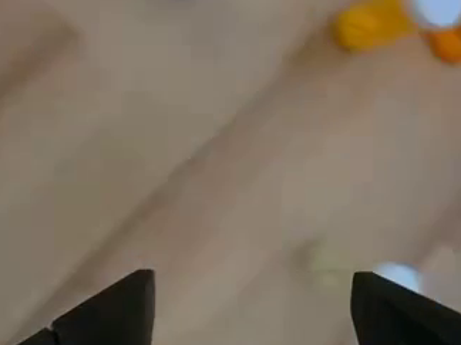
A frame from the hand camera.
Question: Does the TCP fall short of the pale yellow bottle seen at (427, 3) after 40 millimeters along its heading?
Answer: Yes.

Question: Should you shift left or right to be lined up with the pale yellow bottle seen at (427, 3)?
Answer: Right.

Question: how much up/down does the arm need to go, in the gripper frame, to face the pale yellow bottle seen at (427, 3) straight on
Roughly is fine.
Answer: 72 millimeters up.

